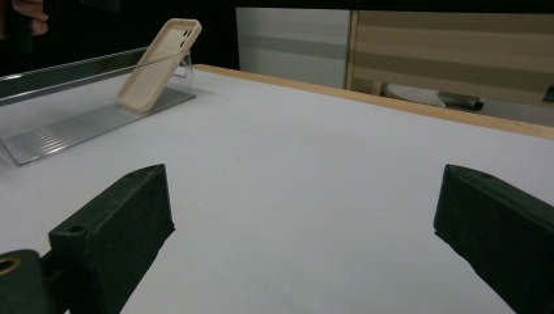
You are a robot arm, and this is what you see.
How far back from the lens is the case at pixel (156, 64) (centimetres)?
40.5 cm.
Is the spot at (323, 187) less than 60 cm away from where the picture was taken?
Yes.
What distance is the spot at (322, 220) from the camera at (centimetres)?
22.6 cm.
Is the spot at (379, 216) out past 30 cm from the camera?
No.
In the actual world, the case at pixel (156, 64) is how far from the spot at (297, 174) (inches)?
10.8 in.
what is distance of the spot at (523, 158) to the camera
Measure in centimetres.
28.5 cm.
